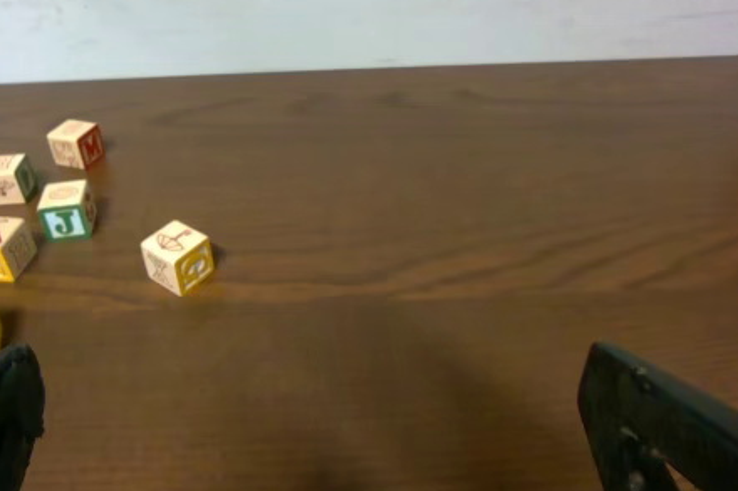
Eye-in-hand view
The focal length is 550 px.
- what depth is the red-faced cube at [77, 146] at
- About 444 mm.
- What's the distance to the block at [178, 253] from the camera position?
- About 325 mm.
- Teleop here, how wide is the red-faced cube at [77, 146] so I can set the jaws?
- About 40 mm.
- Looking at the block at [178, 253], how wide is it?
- About 43 mm.
